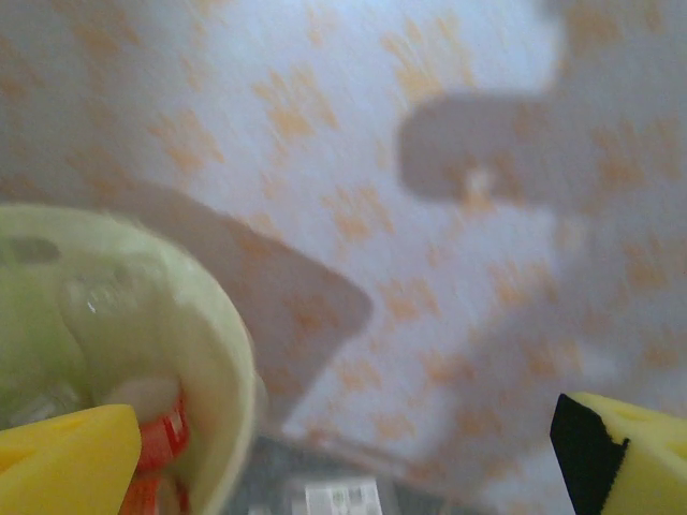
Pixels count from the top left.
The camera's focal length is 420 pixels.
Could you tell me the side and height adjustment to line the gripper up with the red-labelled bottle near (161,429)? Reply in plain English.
0.143 metres left and 0.193 metres down to line up with the red-labelled bottle near (161,429).
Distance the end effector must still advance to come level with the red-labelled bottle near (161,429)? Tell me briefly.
Around 0.167 metres forward.
